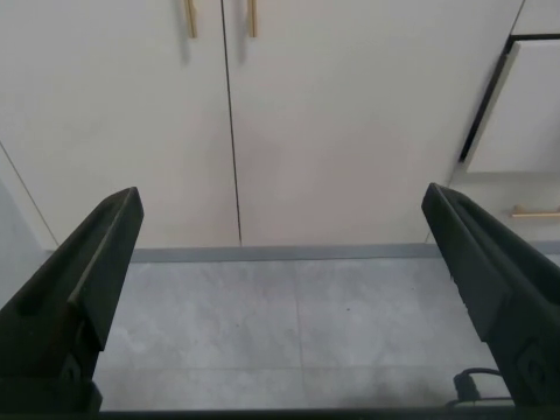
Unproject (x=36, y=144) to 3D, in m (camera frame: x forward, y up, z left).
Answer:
(0.628, 0.115, 0.424)

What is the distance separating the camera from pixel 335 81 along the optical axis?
601 millimetres

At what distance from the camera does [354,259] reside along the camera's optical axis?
987 millimetres

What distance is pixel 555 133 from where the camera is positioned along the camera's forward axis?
706mm

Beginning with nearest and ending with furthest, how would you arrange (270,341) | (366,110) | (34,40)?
1. (34,40)
2. (366,110)
3. (270,341)

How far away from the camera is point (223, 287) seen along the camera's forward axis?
92.0cm

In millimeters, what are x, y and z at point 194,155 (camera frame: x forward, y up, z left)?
(680, 99, 157)

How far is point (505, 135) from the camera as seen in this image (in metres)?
0.70

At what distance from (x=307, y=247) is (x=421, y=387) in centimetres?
38.9

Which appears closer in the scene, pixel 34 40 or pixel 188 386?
pixel 34 40

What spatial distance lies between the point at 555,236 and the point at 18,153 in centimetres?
116.5

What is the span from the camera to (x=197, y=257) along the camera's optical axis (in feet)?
3.15

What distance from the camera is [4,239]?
0.68m

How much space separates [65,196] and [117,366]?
0.36 meters

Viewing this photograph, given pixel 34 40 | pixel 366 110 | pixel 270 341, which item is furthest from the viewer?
pixel 270 341

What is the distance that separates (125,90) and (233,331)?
542 mm

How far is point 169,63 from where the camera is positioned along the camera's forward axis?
559 millimetres

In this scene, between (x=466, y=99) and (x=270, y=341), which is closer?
(x=466, y=99)

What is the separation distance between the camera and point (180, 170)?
27.54 inches

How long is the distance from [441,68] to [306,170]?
0.910ft

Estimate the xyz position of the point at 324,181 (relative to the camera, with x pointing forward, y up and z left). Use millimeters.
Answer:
(745, 56, -85)

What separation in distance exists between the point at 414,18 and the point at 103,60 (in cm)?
45.6
